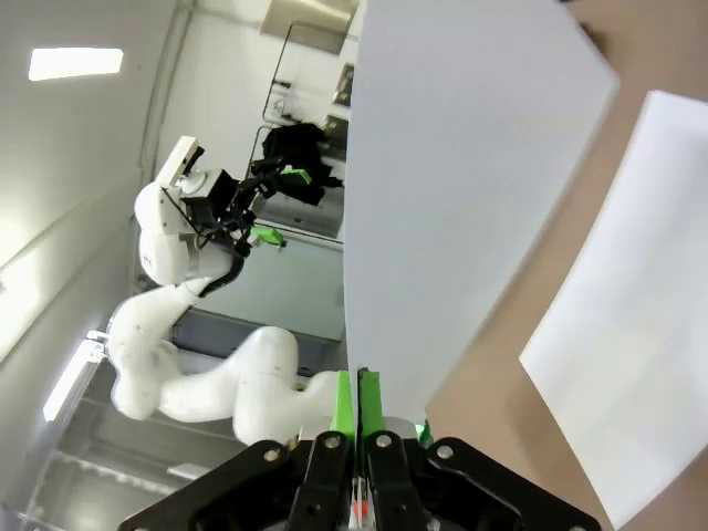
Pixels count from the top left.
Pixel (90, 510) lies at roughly 7.7 feet from the camera.
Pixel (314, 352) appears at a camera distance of 17.1 feet.
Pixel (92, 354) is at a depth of 10.7 feet.
